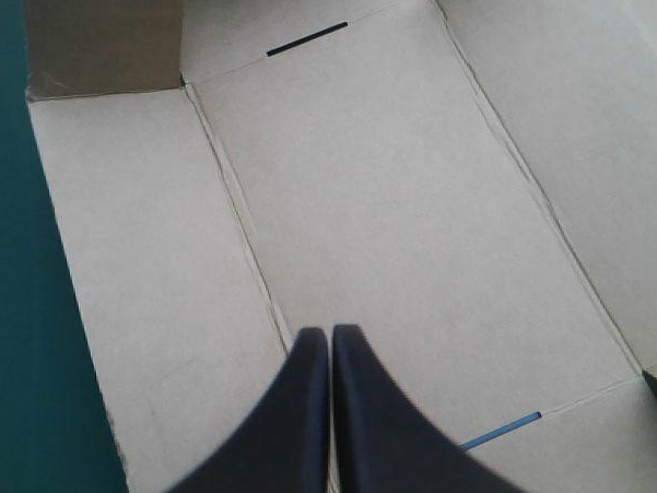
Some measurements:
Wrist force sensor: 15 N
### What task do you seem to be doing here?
I may be working with the open cardboard box, but a single view doesn't show exactly what the task is.

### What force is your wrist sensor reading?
My wrist force sensor is reading 15 N.

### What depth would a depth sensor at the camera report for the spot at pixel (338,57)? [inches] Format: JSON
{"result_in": 14.5}

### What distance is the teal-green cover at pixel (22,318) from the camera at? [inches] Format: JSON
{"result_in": 13.5}

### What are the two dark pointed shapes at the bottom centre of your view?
They look like the fingers of my own gripper.

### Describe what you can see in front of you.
I'm looking down at an open cardboard box with its flaps spread out, and nothing is visible inside it. A dark teal surface shows along the left side. Two dark, pointed gripper fingers reach in from the bottom.

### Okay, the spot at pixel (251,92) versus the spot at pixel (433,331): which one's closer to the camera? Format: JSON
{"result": "spot at pixel (433,331)"}

